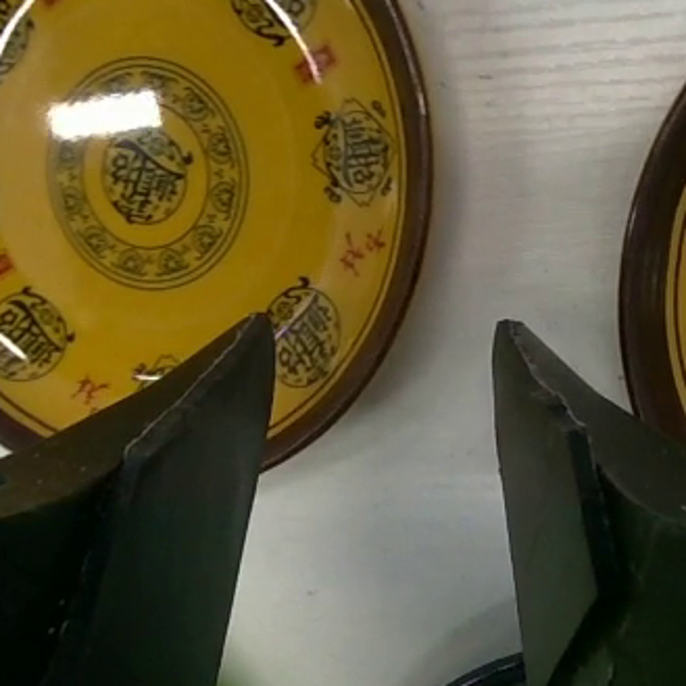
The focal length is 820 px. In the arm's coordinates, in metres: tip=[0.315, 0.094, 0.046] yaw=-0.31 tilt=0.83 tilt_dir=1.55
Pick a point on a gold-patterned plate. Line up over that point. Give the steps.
Gold-patterned plate: pixel (138, 121)
Where the gripper would land: (412, 322)
Error right in the picture ≈ -0.070 m
Error up in the picture ≈ 0.042 m
Picture right, in the arm's axes = (cos(yaw), sin(yaw)) = (cos(-0.31), sin(-0.31)) = (0.952, -0.305)
Picture up, in the arm's axes = (-sin(yaw), cos(yaw)) = (0.305, 0.952)
Move = error right × picture right + error up × picture up = -0.070 × (0.952, -0.305) + 0.042 × (0.305, 0.952) = (-0.054, 0.061) m
New position = tip + move = (0.315, 0.094) + (-0.054, 0.061) = (0.261, 0.155) m
Distance to move = √((-0.054)² + 0.061²) = 0.081 m
Lined up to begin with (within 0.02 m)? 0.081 ≥ 0.02, so no
